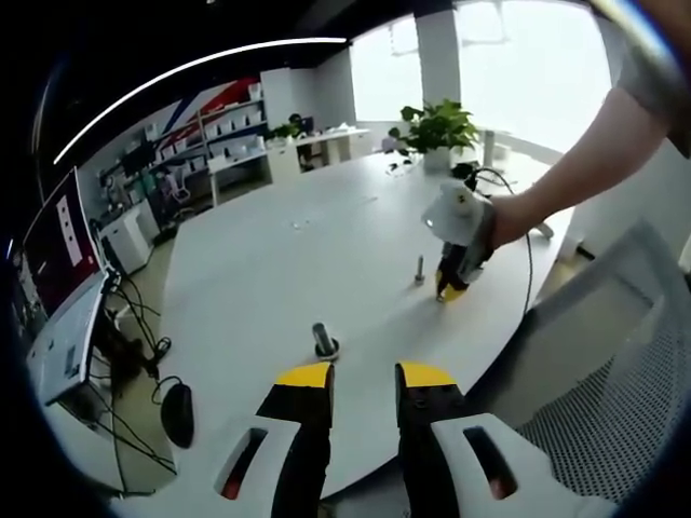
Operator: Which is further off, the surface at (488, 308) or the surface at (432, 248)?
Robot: I'd go with the surface at (432, 248).
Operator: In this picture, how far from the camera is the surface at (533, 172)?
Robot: That's 105.2 centimeters.
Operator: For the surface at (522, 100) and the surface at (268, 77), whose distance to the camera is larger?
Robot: I'd go with the surface at (268, 77).
